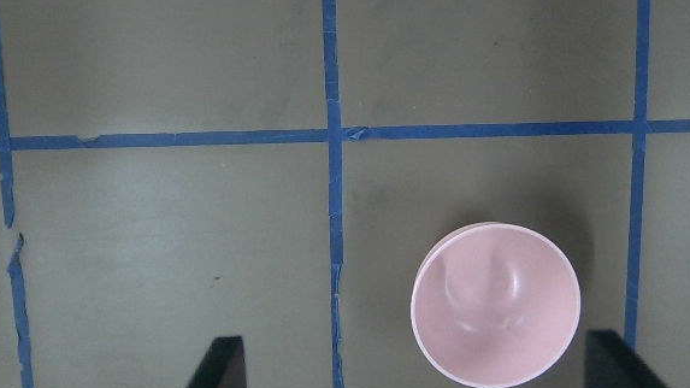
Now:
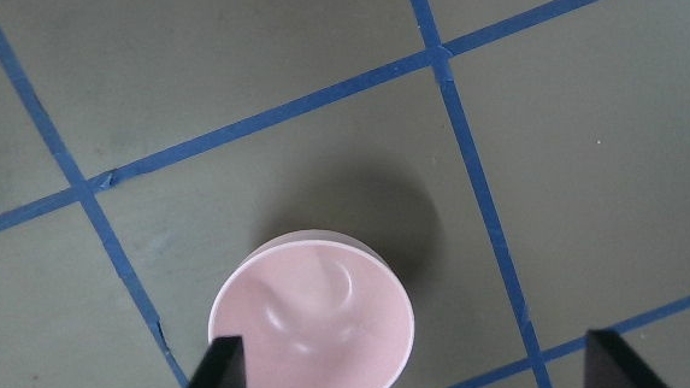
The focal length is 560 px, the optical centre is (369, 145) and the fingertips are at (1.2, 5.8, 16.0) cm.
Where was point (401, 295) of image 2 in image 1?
[572, 305]
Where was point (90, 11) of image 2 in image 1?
[405, 4]
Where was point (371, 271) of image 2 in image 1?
[548, 277]
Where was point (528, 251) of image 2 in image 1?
[652, 311]
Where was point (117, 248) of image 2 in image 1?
[338, 191]
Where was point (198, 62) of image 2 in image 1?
[465, 68]
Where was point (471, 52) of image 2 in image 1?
[666, 134]
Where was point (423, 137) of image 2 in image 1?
[606, 188]
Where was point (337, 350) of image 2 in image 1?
[483, 338]
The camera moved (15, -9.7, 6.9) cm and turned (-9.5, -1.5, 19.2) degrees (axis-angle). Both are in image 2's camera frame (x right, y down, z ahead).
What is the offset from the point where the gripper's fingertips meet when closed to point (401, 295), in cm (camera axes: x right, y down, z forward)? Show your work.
Same point in image 1: (572, 305)
Lens distortion: small
Corrected for the turn = (572, 305) rotated by (9.5, 1.5, -19.2) degrees = (609, 135)
Disparity in x = 609 - 401 = 208 px
Pixels from centre = 609 - 369 = 240 px
Depth = (focal length * move right - pixels from centre * move ahead) / disparity = (560 * 15 - 240 * 6.9) / 208 = (8400 - 1656) / 208 = 6744 / 208 = 32.4 cm
Right of the camera = (x - centre x) * depth / focal length = (401 - 369) * 32.4 / 560 = 1.9 cm
Down from the camera = (y - centre y) * depth / focal length = (295 - 145) * 32.4 / 560 = 8.7 cm
From the fingertips = (right, down, depth) - fingertips = (1.9, 8.7, 32.4) - (1.2, 5.8, 16.0) = (0.7, 2.9, 16.4) cm
Would the fingertips close on that exact spot? no
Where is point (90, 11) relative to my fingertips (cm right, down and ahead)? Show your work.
Same point in image 1: (405, 4)
Lens distortion: small
Corrected for the turn = (405, 4) rotated by (9.5, 1.5, -19.2) degrees = (355, -105)
Disparity in x = 355 - 90 = 265 px
Pixels from centre = 355 - 369 = -14 px
Depth = (focal length * move right - pixels from centre * move ahead) / disparity = (560 * 15 - (-14) * 6.9) / 265 = (8400 - (-96.6)) / 265 = 8496.6 / 265 = 32.1 cm
Right of the camera = (x - centre x) * depth / focal length = (90 - 369) * 32.1 / 560 = -16.0 cm
Down from the camera = (y - centre y) * depth / focal length = (11 - 145) * 32.1 / 560 = -7.7 cm
From the fingertips = (right, down, depth) - fingertips = (-16.0, -7.7, 32.1) - (1.2, 5.8, 16.0) = (-17.2, -13.5, 16.1) cm
Would the fingertips close on that exact spot? no
